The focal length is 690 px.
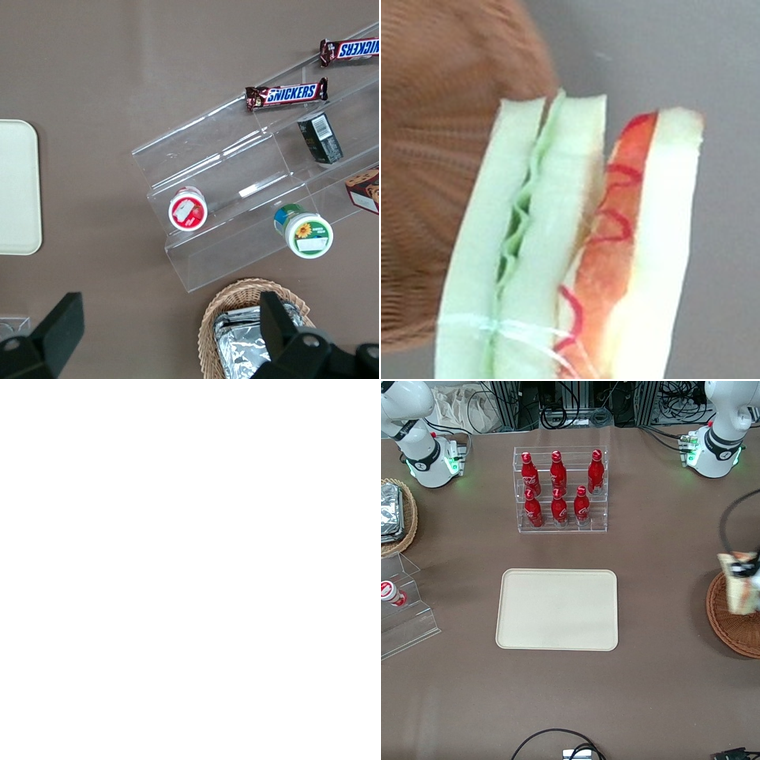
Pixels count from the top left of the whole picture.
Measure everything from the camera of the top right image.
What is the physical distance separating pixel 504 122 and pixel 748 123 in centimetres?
32.3

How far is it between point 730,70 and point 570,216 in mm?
338

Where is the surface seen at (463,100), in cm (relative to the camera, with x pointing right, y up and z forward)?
(-7.0, 5.7, 46.3)

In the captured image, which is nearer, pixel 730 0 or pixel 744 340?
pixel 730 0

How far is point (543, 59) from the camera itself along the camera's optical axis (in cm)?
41.4

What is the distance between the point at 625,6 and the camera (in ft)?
1.487

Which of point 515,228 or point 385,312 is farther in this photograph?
point 385,312

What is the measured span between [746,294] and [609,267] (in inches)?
15.04

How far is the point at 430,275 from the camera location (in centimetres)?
48.9

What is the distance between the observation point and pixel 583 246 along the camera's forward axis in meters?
0.144

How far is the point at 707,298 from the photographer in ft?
1.637

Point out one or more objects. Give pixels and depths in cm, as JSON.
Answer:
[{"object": "sandwich", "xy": [567, 349], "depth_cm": 13.1}]

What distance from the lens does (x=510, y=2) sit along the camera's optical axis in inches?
15.99

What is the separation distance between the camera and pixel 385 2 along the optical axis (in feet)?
1.488

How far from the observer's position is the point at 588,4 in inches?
17.92

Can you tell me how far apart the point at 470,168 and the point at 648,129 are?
32.4 cm

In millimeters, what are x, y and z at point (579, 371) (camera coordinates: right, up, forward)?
(2, -35, 129)
